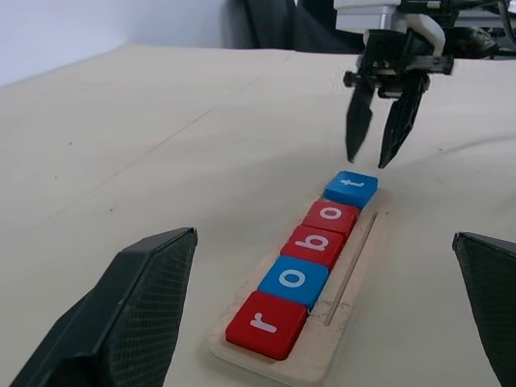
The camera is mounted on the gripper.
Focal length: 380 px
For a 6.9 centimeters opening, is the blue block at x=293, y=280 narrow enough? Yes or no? Yes
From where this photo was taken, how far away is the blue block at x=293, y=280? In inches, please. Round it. Roughly 8 inches.
